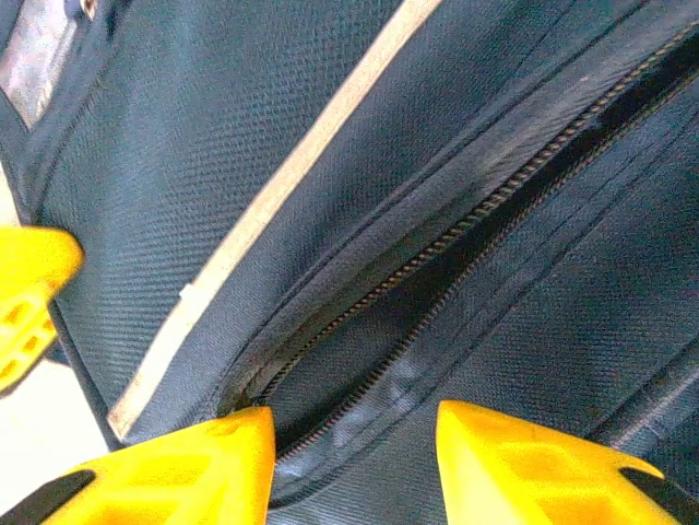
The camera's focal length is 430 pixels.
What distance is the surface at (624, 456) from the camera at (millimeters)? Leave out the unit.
67
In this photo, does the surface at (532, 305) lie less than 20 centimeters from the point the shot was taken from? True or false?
True.
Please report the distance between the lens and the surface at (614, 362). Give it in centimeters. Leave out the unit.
8.8
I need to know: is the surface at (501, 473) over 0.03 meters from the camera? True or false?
True.
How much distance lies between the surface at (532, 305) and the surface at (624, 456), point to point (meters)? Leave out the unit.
0.033
